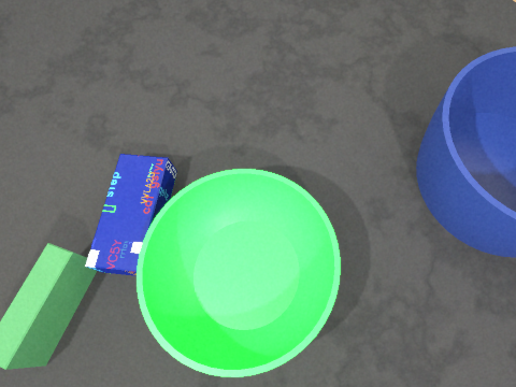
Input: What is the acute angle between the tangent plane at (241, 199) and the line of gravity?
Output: 37°
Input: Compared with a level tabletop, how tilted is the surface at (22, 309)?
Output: 0°
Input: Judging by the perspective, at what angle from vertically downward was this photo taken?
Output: 21°
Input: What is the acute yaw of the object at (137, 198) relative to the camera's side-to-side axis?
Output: 82°
